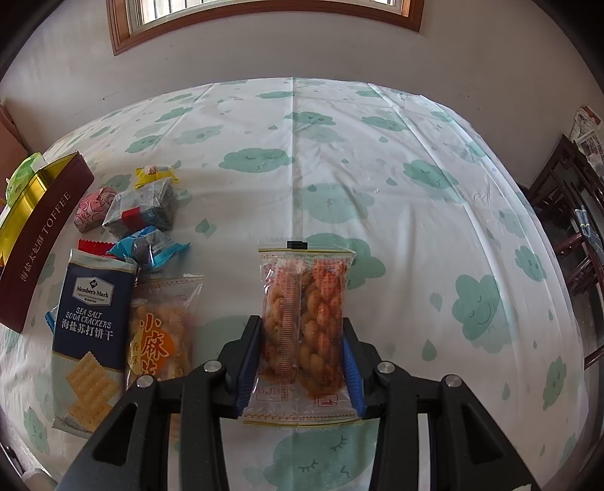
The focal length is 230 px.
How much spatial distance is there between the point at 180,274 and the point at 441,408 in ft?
0.528

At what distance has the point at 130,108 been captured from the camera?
14.62 inches

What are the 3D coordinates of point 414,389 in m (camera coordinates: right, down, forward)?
(0.039, 0.043, 0.062)

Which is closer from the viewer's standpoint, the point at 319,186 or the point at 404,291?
the point at 404,291

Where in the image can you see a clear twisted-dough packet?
(306, 321)

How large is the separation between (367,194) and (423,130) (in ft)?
0.705

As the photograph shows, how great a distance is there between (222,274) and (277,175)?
103 millimetres

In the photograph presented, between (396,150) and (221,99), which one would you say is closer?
(396,150)

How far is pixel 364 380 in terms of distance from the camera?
0.070 metres

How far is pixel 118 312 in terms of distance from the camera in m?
0.102

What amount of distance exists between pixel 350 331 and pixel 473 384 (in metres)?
0.105

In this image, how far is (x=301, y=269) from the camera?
124 mm

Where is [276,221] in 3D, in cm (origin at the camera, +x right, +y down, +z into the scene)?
(-1.5, -2.9, 16.8)

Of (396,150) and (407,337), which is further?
(396,150)

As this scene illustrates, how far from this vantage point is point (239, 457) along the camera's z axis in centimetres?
8.8

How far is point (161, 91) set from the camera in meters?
0.828

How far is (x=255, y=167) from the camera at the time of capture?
0.665 ft

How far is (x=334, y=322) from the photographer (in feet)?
0.358
